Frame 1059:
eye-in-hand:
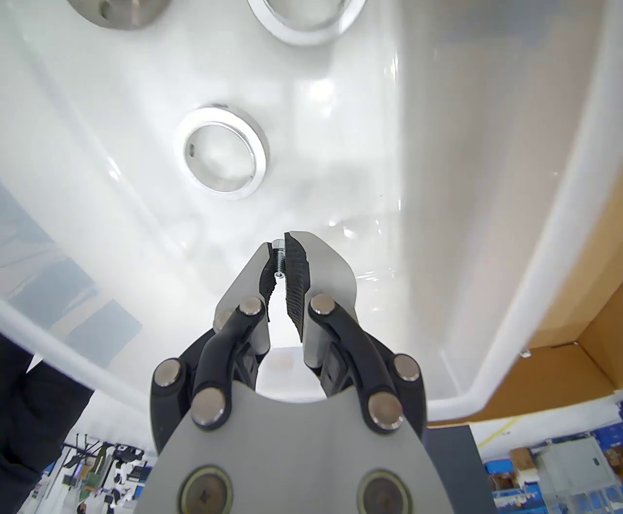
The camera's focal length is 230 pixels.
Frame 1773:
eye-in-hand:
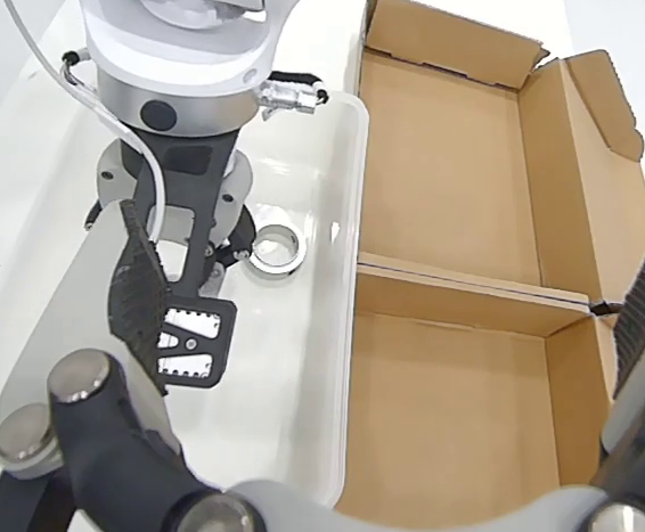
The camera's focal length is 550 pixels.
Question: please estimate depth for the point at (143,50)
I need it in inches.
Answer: 9.2 inches

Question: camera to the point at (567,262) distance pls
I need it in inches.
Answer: 19.4 inches

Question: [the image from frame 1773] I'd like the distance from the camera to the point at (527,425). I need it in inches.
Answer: 18.0 inches

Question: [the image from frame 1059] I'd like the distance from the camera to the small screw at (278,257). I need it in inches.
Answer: 5.0 inches

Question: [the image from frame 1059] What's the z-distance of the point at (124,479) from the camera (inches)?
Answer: 172.3 inches

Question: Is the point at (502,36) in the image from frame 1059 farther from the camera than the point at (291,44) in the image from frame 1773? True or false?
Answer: False

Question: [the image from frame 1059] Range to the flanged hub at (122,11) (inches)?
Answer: 3.6 inches

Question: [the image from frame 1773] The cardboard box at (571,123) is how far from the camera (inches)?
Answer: 21.1 inches

